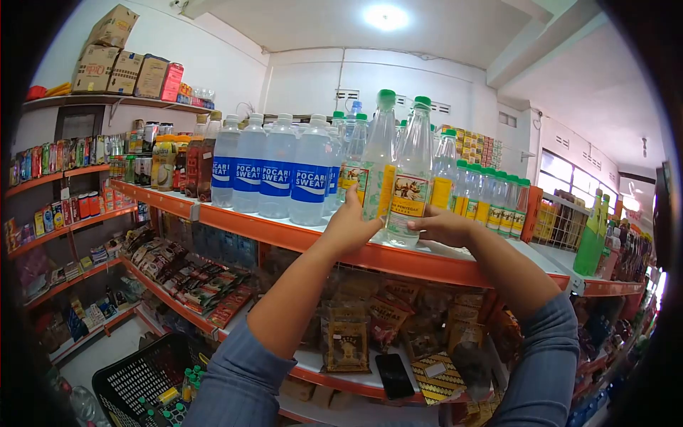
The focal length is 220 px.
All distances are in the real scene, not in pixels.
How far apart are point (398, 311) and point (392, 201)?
1.376ft

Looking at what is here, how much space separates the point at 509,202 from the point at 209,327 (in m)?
0.97

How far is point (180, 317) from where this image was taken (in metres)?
0.74

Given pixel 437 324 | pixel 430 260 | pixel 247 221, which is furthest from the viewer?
pixel 437 324

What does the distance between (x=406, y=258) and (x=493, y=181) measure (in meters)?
0.40

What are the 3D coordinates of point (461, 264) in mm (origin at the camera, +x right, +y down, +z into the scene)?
(209, 81, 323)

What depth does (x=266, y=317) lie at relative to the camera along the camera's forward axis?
9.21 inches

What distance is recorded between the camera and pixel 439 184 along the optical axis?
517mm

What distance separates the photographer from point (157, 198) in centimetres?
47.5

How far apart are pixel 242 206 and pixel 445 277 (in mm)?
411

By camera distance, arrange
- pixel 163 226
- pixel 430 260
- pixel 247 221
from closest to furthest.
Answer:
pixel 430 260, pixel 247 221, pixel 163 226

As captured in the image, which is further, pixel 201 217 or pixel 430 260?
pixel 201 217

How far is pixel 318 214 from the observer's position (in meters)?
0.41

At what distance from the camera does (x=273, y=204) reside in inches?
16.34

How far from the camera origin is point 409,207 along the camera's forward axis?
0.34 meters

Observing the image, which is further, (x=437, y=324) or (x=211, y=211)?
(x=437, y=324)

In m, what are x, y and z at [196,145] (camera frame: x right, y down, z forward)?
(-0.362, -0.183, 0.447)

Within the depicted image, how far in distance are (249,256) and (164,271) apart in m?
0.40

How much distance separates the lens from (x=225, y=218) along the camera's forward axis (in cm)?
40.8

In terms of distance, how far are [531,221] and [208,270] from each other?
1196 mm

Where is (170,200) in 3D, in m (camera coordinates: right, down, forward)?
(-0.449, -0.043, 0.453)

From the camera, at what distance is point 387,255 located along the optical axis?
0.35 meters

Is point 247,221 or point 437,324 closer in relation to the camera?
point 247,221
